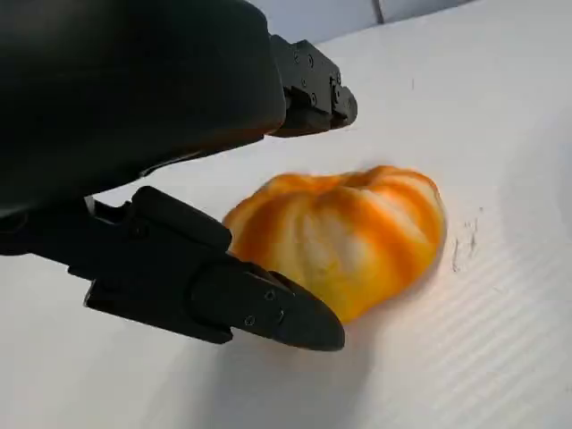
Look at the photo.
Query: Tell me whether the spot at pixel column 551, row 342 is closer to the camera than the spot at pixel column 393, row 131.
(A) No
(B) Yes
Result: (B) Yes
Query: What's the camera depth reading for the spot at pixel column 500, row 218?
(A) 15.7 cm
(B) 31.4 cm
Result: (A) 15.7 cm
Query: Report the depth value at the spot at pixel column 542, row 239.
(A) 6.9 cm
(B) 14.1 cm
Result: (B) 14.1 cm
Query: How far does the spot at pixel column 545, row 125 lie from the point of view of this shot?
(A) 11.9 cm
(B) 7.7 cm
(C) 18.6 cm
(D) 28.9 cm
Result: (C) 18.6 cm
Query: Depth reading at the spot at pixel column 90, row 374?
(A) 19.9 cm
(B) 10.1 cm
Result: (A) 19.9 cm
